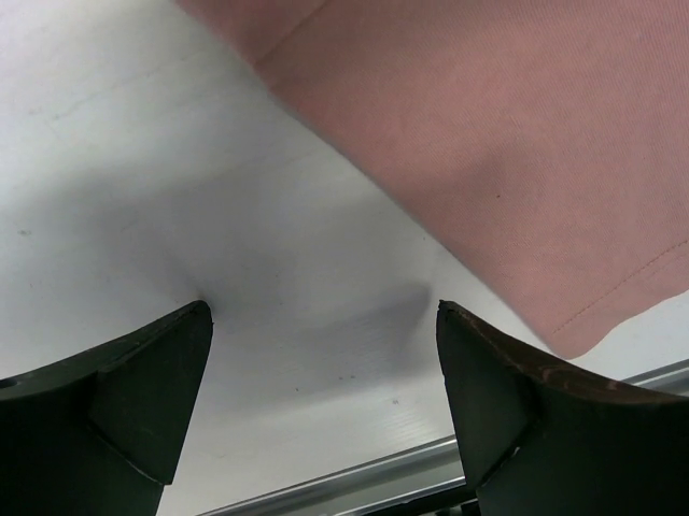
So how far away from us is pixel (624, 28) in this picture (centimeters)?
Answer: Somewhere near 10.9 centimeters.
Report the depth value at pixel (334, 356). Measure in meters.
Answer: Its depth is about 0.172 meters.
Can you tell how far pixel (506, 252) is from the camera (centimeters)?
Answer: Somewhere near 15.0 centimeters.
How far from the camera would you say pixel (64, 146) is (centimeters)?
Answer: Approximately 10.8 centimeters.
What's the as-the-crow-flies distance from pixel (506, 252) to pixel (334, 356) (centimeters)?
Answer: Looks like 7.8 centimeters.
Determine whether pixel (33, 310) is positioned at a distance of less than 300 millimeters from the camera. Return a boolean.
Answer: true
